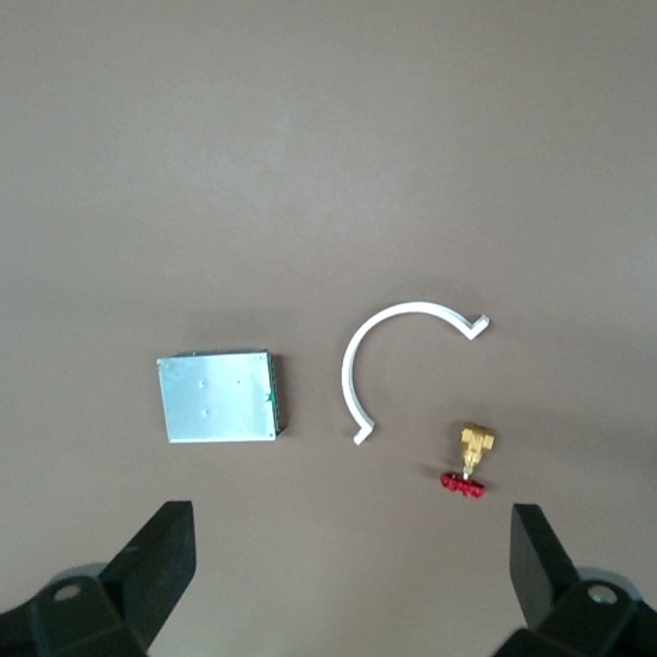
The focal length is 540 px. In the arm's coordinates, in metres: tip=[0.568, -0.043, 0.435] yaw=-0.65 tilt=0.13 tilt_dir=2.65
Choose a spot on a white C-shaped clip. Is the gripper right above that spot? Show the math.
White C-shaped clip: pixel (470, 329)
Where the gripper would land: (426, 342)
Gap right in the image ~ 0.046 m
Gap up in the image ~ 0.017 m
Image right, in the arm's axes = (cos(yaw), sin(yaw)) = (cos(-0.65), sin(-0.65)) = (0.796, -0.605)
Image up, in the arm's axes = (-sin(yaw), cos(yaw)) = (0.605, 0.796)
Move = gap right * image right + gap up * image up = 0.046 * (0.796, -0.605) + 0.017 * (0.605, 0.796) = (0.047, -0.014) m
Goal = tip + move = (0.568, -0.043) + (0.047, -0.014) = (0.615, -0.057) m
Distance to move = sqrt(0.047**2 + (-0.014)**2) = 0.049 m
Lined up (within 0.02 m)? 0.049 >= 0.02, so no
